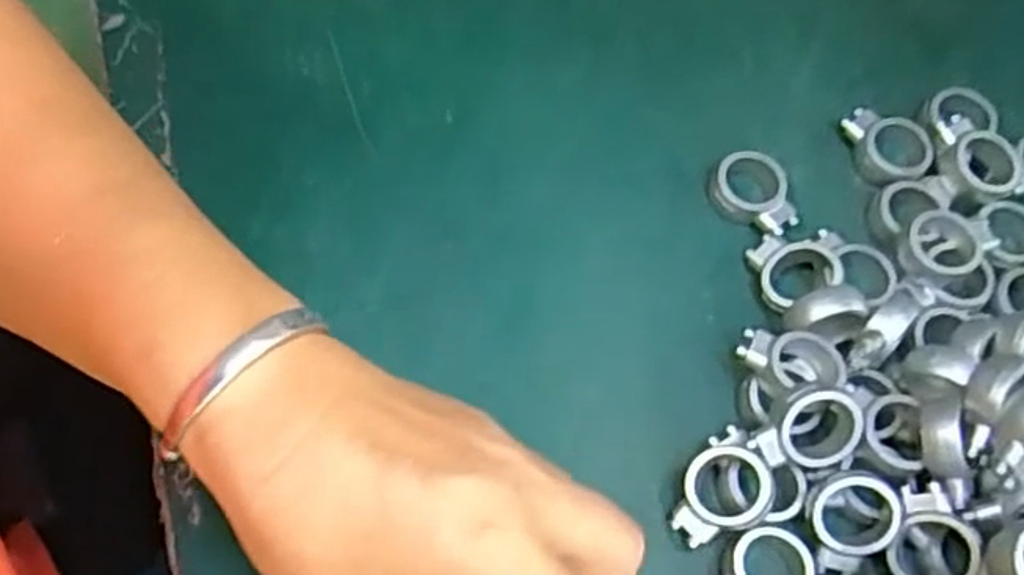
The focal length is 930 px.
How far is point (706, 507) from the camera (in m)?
0.29
